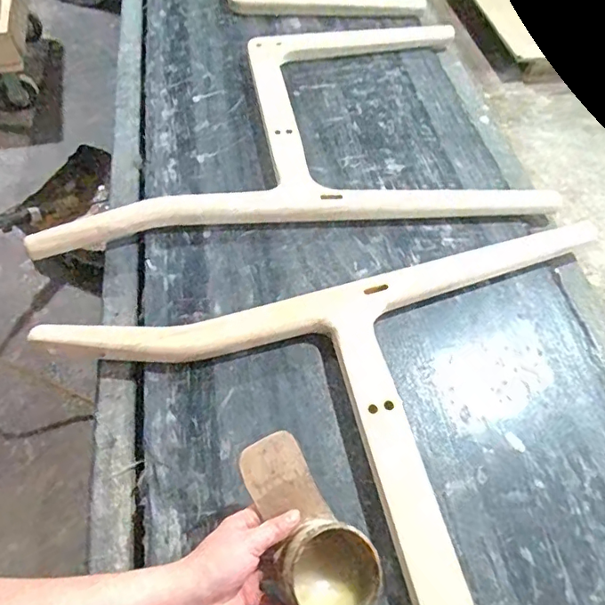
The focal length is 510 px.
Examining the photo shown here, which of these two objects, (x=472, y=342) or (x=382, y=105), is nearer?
(x=472, y=342)

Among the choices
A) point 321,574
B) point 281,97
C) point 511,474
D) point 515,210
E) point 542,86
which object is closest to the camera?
point 321,574

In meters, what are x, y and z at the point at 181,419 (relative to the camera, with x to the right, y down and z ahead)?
(-0.141, 0.136, 0.599)

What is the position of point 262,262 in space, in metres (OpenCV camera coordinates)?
(-0.057, -0.058, 0.735)

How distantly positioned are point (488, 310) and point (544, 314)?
7.6 centimetres

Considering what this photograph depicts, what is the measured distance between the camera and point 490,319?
2.273 ft

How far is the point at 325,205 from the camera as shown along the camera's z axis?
778mm

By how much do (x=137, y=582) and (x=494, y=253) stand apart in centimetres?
60.3

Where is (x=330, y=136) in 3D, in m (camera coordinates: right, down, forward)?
(0.049, -0.290, 0.899)

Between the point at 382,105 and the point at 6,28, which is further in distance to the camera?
the point at 6,28

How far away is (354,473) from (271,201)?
1.356 ft

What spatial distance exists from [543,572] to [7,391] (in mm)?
1303

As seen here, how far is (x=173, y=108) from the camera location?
0.933 metres

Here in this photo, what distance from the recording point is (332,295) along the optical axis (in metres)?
0.671

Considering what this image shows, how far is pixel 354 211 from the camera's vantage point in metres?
0.787

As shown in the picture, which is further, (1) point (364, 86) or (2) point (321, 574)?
(1) point (364, 86)

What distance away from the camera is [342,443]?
0.590 m

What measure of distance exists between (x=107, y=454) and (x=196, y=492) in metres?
0.113

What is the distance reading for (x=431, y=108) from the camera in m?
0.952

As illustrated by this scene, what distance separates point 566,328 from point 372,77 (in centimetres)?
60.5

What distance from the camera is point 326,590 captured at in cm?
45.8

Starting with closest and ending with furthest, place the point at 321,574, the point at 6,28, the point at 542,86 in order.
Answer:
the point at 321,574, the point at 6,28, the point at 542,86

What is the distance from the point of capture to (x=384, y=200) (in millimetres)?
794
